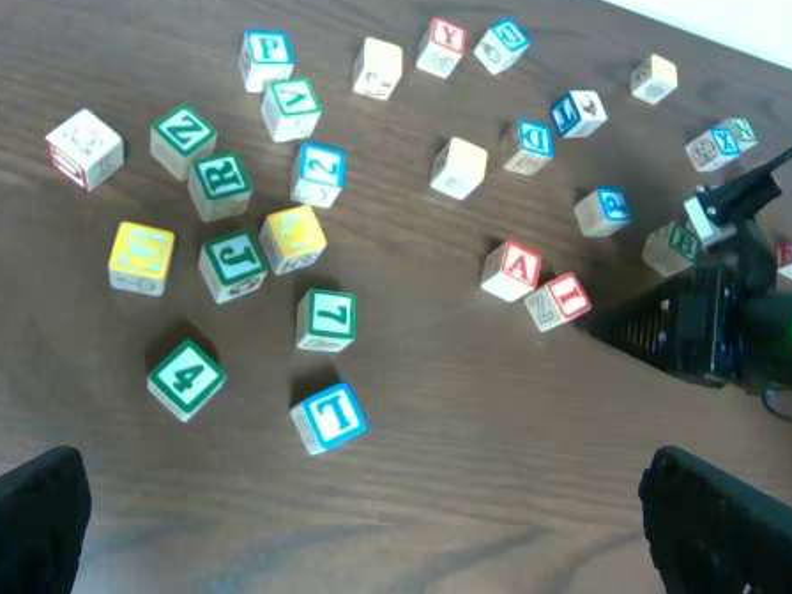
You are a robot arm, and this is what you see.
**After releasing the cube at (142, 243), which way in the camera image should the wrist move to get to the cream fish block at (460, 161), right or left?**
Right.

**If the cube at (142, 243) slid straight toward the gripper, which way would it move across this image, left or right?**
Right.

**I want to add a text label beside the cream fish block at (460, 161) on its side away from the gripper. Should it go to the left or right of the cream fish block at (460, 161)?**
Right.

